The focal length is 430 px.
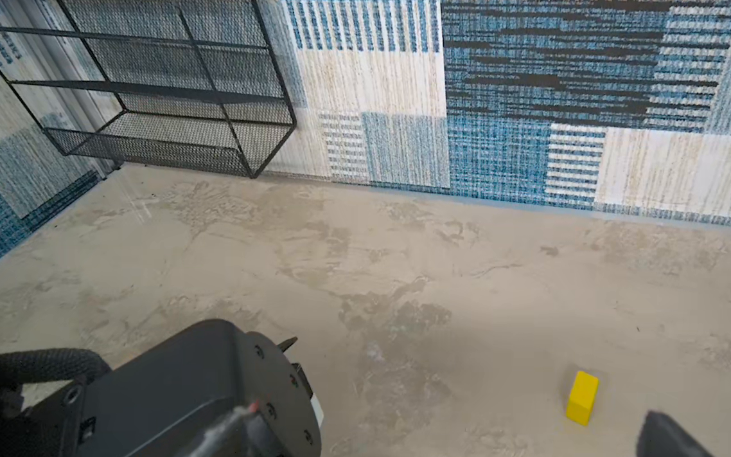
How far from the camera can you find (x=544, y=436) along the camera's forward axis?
0.368 m

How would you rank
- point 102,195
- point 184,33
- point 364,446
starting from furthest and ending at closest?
1. point 102,195
2. point 184,33
3. point 364,446

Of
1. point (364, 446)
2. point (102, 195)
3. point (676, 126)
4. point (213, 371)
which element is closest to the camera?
point (213, 371)

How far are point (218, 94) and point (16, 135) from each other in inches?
13.73

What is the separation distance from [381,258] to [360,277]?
37 millimetres

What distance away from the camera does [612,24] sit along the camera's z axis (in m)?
0.426

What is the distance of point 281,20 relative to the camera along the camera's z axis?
593 mm

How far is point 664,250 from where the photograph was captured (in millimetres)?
474

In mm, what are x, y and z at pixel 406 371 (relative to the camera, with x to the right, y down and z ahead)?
(45, 132, 442)

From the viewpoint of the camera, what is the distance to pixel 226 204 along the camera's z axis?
0.705 m

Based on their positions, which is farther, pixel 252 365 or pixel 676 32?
pixel 676 32

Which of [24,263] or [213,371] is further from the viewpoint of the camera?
[24,263]

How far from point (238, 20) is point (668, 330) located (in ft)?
2.088

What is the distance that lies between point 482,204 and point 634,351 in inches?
10.45

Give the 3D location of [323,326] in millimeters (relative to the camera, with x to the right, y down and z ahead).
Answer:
(-40, 99, 502)

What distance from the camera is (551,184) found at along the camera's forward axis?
57.7 cm

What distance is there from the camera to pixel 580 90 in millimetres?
483

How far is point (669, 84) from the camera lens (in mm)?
436

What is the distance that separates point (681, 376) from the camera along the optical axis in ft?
1.216

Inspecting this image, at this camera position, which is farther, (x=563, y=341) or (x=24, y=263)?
(x=24, y=263)

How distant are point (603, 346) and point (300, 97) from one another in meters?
0.509

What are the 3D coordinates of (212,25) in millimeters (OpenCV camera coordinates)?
(-206, -267, 638)

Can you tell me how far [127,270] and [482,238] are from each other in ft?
1.516
